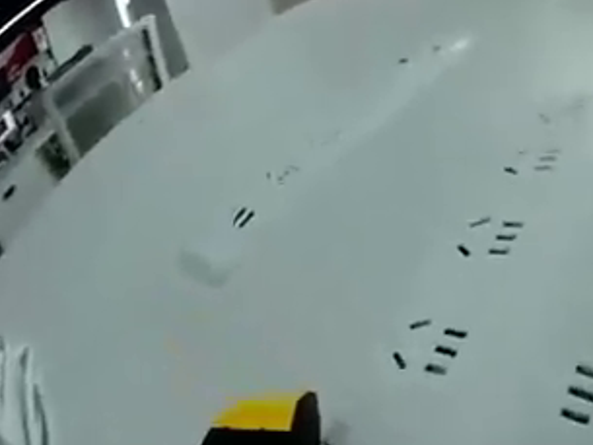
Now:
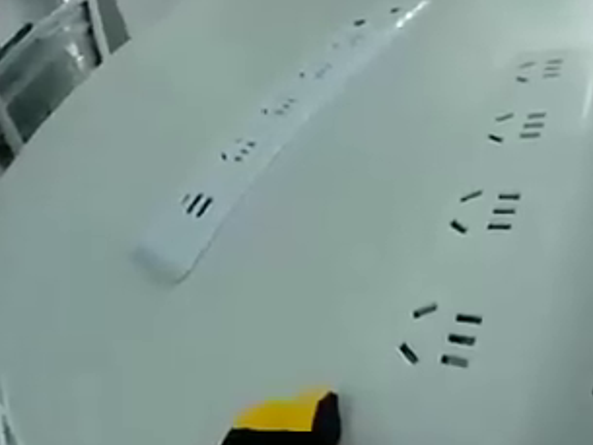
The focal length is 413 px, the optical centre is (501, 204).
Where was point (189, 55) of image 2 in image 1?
[243, 86]
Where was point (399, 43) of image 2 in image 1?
[437, 83]
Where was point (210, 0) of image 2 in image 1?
[266, 35]
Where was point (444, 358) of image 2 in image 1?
[428, 367]
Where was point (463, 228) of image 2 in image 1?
[467, 251]
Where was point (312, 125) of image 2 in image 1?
[349, 157]
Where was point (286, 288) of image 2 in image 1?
[309, 301]
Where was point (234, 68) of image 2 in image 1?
[283, 101]
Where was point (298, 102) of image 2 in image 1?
[339, 135]
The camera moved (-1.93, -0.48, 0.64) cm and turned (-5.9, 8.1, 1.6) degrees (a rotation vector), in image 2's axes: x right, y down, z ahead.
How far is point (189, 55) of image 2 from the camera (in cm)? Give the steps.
In image 1: (243, 86)
Lens distortion: too large to triangulate
Depth by eye ≈ 32.3 cm
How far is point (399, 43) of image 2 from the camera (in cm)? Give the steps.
In image 1: (437, 83)
Lens distortion: too large to triangulate
Depth by eye ≈ 27.4 cm
